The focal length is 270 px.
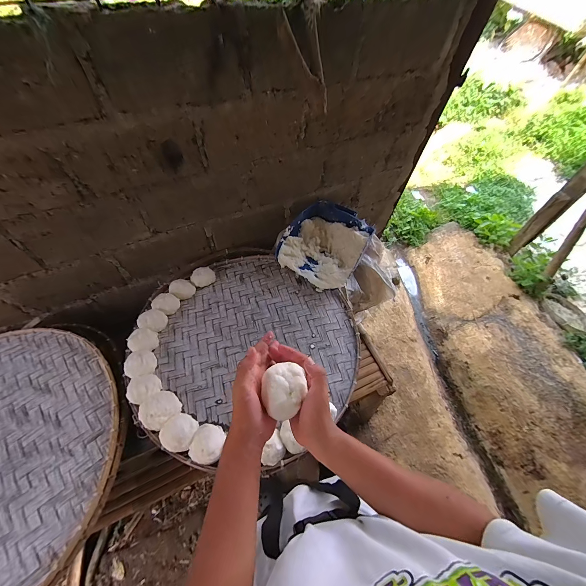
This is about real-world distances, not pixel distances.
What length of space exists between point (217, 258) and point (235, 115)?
0.523 metres

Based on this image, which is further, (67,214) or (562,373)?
(562,373)

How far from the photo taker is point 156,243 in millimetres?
895

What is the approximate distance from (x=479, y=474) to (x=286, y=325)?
122.3 centimetres

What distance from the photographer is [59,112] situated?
1.756ft

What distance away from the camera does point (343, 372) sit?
2.707 feet

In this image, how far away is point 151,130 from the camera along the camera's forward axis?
0.636 m

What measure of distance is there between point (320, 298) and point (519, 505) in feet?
4.361

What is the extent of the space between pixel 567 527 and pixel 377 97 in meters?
1.005

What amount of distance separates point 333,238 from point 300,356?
0.723 meters

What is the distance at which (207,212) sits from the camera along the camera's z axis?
0.899m

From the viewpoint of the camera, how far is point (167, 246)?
922 mm

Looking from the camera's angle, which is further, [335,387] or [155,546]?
[155,546]

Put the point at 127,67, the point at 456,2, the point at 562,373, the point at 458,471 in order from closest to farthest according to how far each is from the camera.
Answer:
1. the point at 127,67
2. the point at 456,2
3. the point at 458,471
4. the point at 562,373

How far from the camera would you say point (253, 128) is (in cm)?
73.8

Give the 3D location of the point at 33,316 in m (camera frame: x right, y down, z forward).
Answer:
(-0.855, 0.077, 0.875)

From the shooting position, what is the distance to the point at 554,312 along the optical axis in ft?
5.398

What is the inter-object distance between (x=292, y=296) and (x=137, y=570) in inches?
46.16

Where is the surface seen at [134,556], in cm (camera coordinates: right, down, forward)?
(-59.7, 99.6, 100.5)

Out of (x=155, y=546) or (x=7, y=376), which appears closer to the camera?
(x=7, y=376)

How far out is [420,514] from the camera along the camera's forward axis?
1.106ft

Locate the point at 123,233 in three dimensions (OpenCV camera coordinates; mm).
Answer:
(-520, -182, 817)

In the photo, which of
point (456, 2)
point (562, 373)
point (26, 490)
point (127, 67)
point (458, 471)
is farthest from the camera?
point (562, 373)
